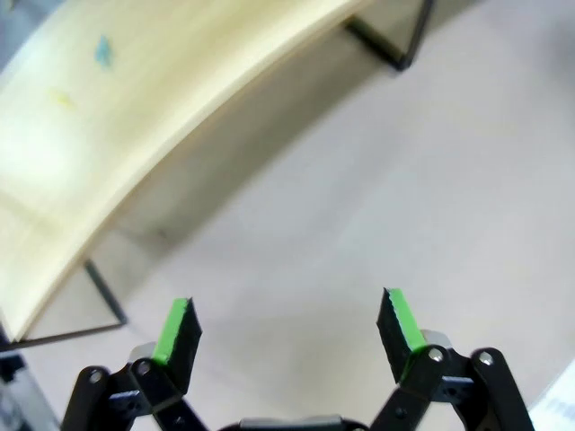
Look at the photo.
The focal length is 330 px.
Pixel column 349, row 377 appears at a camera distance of 29.2 cm.
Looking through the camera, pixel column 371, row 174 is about 31.2 cm away.
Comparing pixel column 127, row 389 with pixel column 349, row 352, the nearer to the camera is pixel column 127, row 389.
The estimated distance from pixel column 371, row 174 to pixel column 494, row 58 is 23.0 cm.
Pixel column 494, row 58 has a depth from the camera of 30.9 cm.
